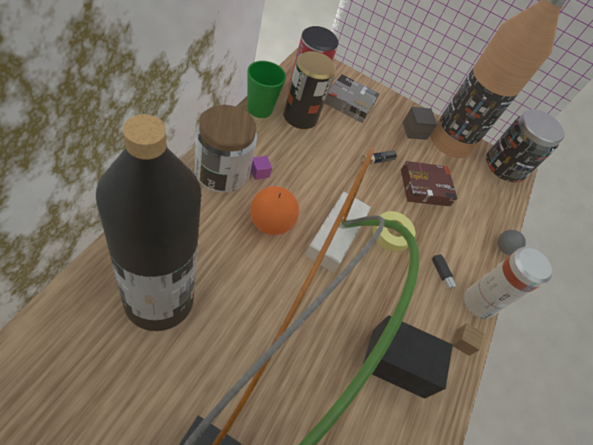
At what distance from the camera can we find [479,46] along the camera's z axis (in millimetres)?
989

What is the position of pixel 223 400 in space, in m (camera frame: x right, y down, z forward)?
(-0.048, 0.118, 0.294)

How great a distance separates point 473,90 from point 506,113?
14.91 inches

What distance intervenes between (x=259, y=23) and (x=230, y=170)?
19.55 inches

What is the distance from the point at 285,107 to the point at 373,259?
0.313m

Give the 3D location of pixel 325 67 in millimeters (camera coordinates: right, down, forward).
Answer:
(47, -250, 718)

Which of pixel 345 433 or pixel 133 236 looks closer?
pixel 133 236

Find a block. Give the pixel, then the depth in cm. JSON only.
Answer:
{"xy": [413, 360], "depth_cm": 54.8}

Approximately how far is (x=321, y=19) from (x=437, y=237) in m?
1.765

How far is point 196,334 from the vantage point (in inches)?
22.15

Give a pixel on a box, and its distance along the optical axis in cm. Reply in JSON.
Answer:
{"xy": [428, 184], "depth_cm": 76.2}

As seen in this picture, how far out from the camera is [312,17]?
2.167 meters

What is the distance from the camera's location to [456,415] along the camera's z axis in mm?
580

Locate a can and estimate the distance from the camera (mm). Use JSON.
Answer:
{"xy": [508, 282], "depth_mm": 589}

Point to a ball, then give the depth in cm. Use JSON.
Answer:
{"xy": [511, 241], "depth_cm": 71.9}

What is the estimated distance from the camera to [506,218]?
0.796 m

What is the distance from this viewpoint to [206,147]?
24.15 inches

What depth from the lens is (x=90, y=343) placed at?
530 mm

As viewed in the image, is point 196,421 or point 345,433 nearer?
point 196,421

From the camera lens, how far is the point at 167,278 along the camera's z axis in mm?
439

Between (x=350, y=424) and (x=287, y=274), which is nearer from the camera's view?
(x=350, y=424)
